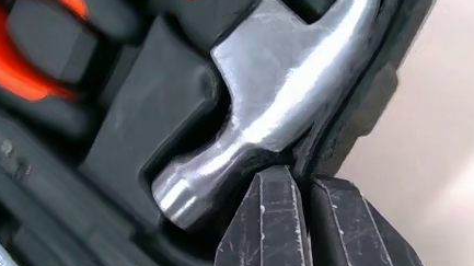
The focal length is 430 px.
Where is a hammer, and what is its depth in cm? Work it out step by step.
Position in the image: (286, 76)
Opposite edges: (238, 25), (324, 107)
Span in the image = √((324 - 238)² + (107 - 25)²) = 119 px
Real span ≈ 3.1 cm
Distance from the camera = focal length · real span / span in the image = 430 · 3.1 / 119 = 11.2 cm
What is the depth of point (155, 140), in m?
0.132
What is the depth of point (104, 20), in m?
0.140
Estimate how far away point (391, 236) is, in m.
0.075
